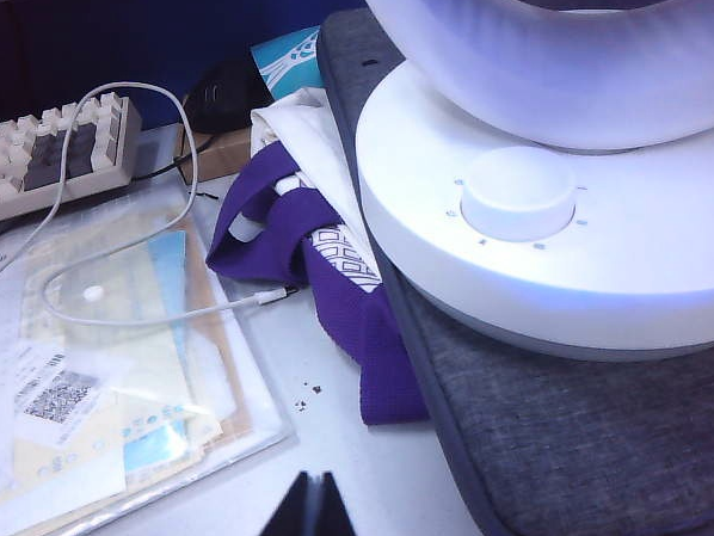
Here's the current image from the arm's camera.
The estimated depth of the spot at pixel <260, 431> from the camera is 255 mm.
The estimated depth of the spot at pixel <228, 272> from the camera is 346 mm.
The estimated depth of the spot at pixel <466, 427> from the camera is 188 mm.
